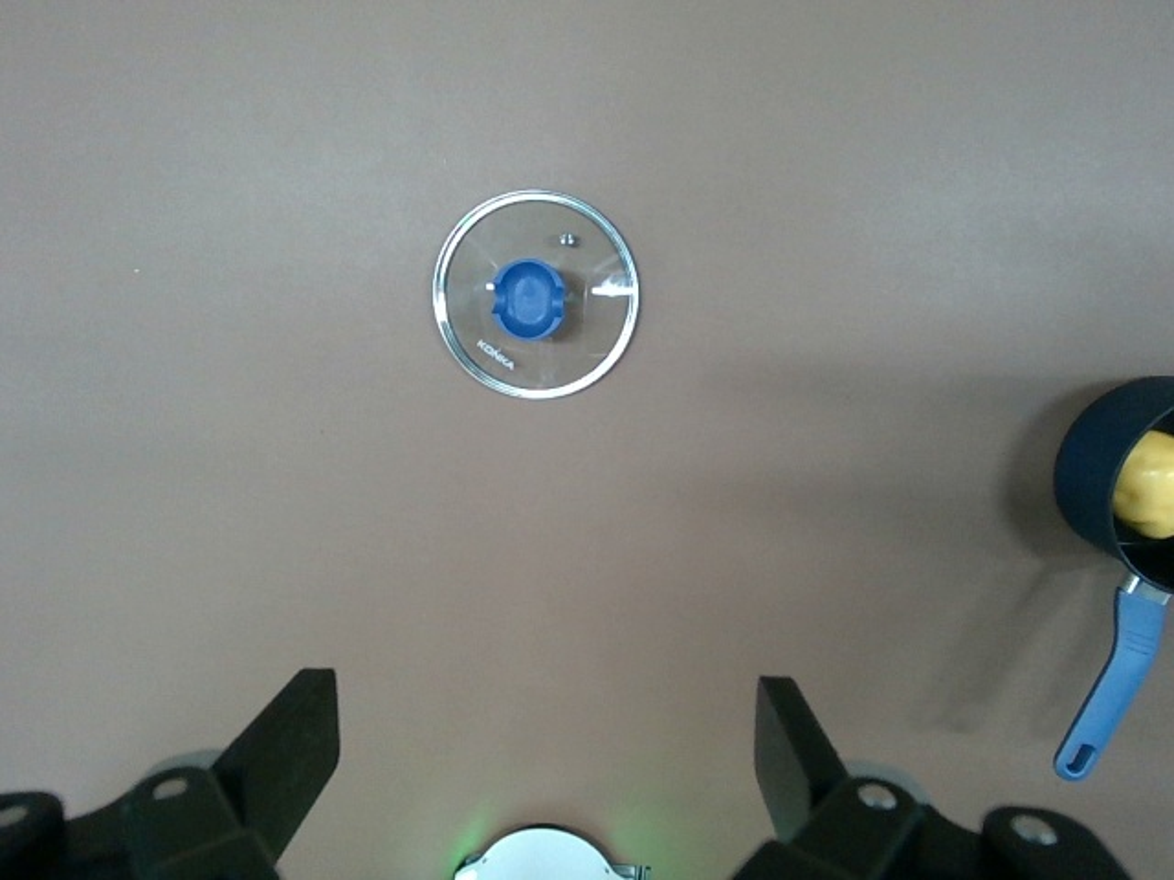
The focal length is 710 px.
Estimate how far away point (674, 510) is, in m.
0.642
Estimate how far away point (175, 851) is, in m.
0.086
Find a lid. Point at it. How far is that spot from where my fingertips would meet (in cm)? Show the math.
Where the fingertips would meet: pixel (548, 716), depth: about 16.4 cm
Lid: pixel (536, 285), depth: about 54.0 cm
Ahead = object depth - fingertip depth = 54.0 - 16.4 = 37.6 cm
Right of the fingertips: about -3.2 cm
Down from the fingertips: about -18.6 cm
Distance = sqrt(ahead^2 + right^2 + down^2) = sqrt(37.6^2 + (-3.2)^2 + (-18.6)^2) = 42.1 cm
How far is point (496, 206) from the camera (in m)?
0.586
